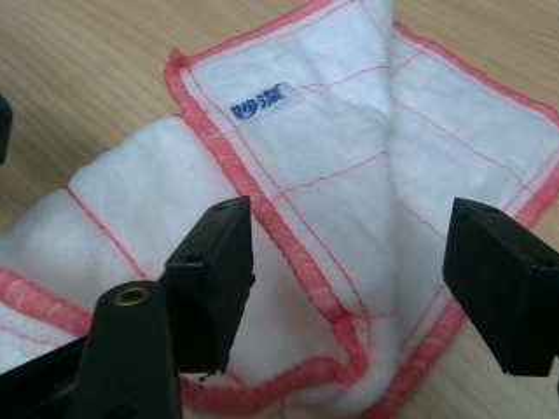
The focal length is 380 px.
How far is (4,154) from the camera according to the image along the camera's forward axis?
0.105 meters

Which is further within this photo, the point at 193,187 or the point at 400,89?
the point at 400,89

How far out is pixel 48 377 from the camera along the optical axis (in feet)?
0.209

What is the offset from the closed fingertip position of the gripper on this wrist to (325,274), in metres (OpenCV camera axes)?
(-0.005, 0.013, 0.000)

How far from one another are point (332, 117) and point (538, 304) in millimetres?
99

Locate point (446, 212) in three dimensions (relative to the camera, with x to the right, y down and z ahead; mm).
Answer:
(65, 1, 144)

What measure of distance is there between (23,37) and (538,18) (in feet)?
0.929

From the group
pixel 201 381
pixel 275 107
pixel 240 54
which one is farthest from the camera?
pixel 240 54

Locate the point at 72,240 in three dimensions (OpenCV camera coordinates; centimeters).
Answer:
(-6.4, 1.0, 12.4)

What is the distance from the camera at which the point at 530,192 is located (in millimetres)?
147

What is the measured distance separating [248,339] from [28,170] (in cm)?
11.9

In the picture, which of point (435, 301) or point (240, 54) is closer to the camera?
point (435, 301)

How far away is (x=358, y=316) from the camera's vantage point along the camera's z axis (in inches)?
4.29

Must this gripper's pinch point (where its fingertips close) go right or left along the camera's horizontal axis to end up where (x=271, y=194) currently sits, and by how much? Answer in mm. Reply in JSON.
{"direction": "left", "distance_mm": 21}

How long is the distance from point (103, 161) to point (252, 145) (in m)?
0.050

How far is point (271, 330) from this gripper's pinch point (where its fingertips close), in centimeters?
3.6

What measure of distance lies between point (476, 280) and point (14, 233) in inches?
5.36

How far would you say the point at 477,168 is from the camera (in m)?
0.153

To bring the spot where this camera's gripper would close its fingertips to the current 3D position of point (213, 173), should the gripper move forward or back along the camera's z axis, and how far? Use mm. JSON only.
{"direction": "forward", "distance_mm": 24}

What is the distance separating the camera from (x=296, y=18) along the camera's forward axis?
17.5 centimetres

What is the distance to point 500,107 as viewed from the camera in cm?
16.8

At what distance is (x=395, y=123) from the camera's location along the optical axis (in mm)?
162

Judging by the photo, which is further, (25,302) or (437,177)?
(437,177)

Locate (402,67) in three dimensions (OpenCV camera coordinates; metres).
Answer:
(0.061, -0.070, 0.182)

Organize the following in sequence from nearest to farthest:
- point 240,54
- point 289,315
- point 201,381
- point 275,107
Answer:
point 201,381 → point 289,315 → point 275,107 → point 240,54

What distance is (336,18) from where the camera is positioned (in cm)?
17.2

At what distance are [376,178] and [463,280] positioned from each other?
5.0cm
